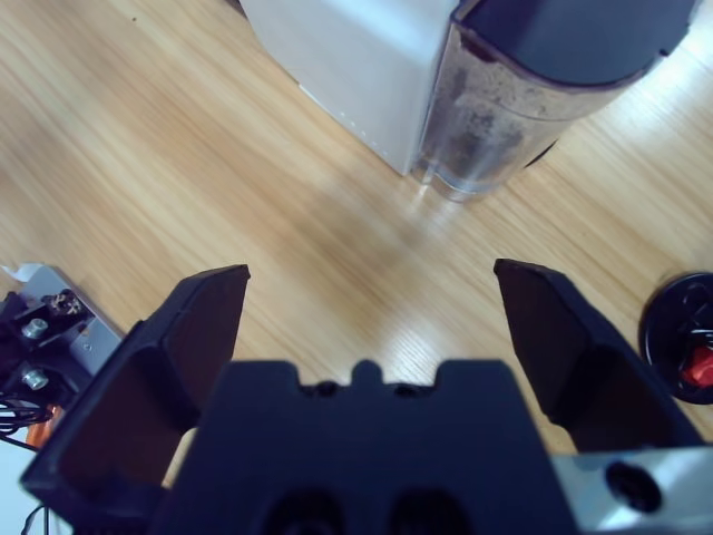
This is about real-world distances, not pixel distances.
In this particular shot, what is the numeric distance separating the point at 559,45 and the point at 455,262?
0.180 metres

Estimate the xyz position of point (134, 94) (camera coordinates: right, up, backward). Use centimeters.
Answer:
(-21.1, 17.3, -29.8)

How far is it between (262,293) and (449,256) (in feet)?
0.544

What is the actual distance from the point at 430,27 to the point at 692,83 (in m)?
0.314

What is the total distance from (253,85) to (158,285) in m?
0.197

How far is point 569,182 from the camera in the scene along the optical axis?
0.928ft

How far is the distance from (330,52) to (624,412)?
0.227 m

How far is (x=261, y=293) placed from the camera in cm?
28.9

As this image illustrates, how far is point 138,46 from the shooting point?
29.9 cm

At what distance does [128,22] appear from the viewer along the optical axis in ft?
0.982

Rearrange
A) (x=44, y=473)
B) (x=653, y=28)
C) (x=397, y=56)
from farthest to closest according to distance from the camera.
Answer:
(x=397, y=56)
(x=653, y=28)
(x=44, y=473)

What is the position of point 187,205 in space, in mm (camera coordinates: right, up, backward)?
(-158, 69, -293)

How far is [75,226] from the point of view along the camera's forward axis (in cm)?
29.6

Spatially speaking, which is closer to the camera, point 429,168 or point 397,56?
point 397,56

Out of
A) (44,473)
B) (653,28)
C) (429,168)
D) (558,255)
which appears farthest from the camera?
(558,255)

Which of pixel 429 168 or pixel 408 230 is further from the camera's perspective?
pixel 408 230

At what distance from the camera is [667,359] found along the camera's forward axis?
0.268 m

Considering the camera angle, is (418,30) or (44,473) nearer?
(44,473)

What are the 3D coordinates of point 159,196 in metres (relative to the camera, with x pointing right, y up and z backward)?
(-0.183, 0.077, -0.294)

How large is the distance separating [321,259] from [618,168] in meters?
0.268

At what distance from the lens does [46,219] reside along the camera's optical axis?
0.297 metres

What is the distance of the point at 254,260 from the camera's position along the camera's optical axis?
11.42 inches

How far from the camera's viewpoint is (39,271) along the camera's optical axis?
0.945 feet
